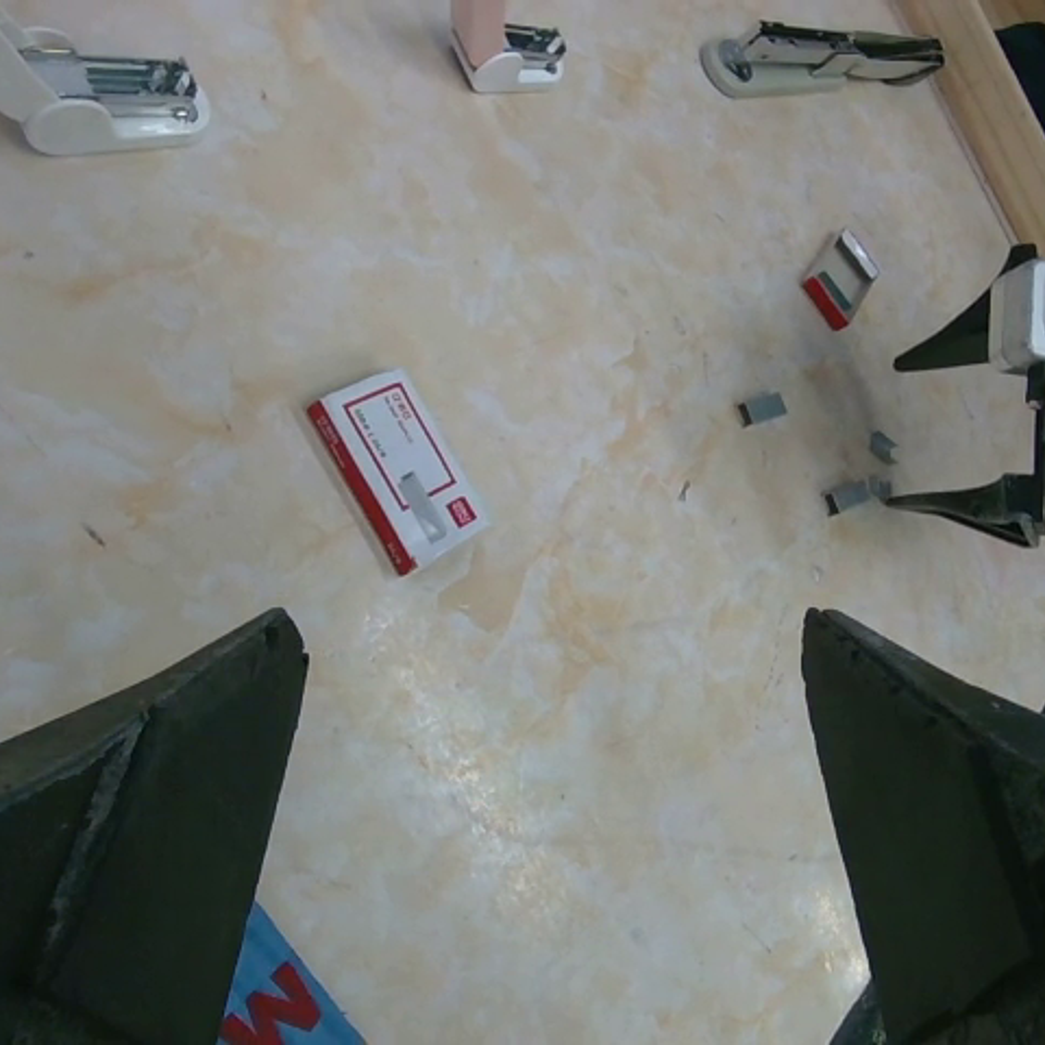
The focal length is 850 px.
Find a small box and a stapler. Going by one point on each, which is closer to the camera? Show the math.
Small box: pixel (423, 510), depth ≈ 30.4 cm
Stapler: pixel (75, 103), depth ≈ 26.0 cm
Comparison: 26.0 < 30.4
Answer: stapler
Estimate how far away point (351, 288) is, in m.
0.33
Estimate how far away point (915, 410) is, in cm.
54.7
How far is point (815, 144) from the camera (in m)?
0.57
